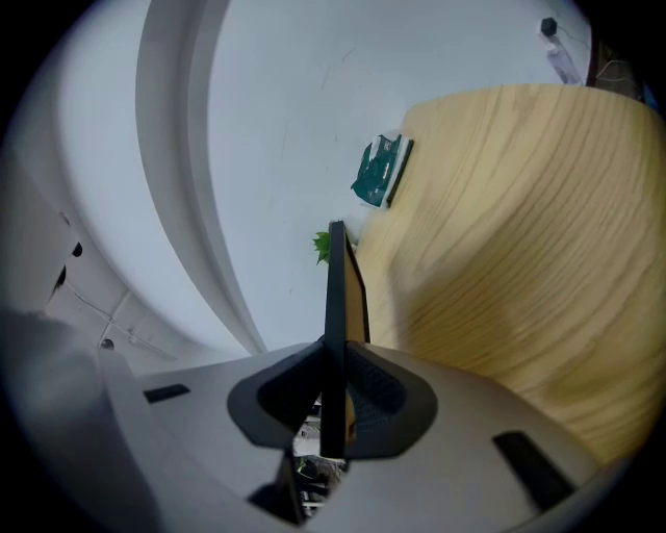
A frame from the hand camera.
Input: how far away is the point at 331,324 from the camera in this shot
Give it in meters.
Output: The camera is 0.113 meters from the point at 331,324.
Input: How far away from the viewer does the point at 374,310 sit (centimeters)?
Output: Estimated at 33.3 centimeters.
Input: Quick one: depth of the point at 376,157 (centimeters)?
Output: Looks like 33.1 centimeters.
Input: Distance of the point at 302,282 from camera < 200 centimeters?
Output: yes
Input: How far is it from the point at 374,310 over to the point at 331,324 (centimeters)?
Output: approx 24.4 centimeters
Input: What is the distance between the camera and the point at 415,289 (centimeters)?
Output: It's about 20.6 centimeters away.
